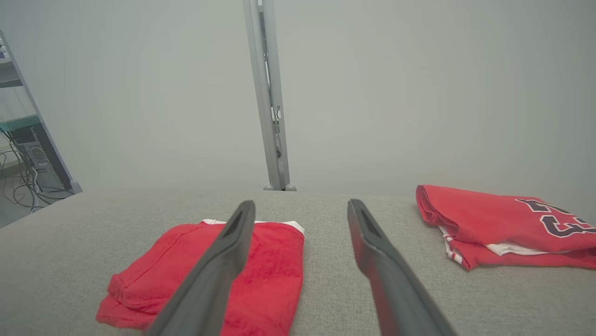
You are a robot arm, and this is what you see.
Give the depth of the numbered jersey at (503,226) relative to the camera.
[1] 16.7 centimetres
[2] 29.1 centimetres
[2] 29.1 centimetres
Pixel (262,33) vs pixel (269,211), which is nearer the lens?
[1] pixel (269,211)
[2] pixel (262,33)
[1] pixel (269,211)
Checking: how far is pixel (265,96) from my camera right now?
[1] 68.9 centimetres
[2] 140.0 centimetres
[1] 68.9 centimetres
